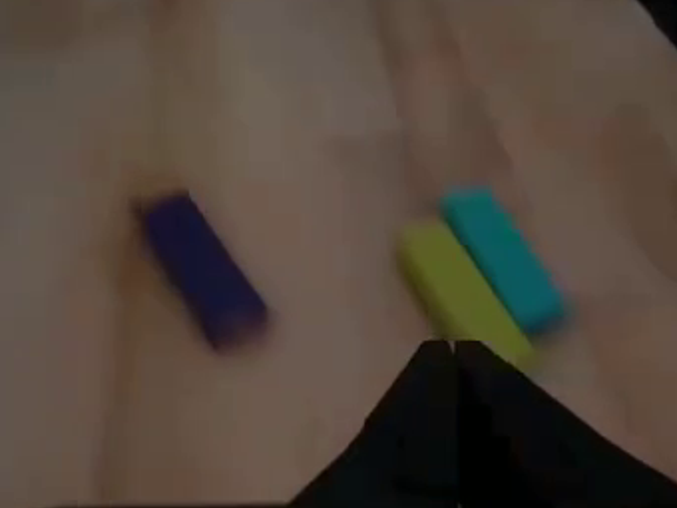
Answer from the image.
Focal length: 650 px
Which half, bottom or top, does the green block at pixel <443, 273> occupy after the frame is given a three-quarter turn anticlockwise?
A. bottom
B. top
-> A. bottom
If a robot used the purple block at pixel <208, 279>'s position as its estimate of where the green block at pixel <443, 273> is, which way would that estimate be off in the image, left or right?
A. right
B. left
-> B. left
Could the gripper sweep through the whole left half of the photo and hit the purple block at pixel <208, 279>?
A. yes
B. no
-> A. yes
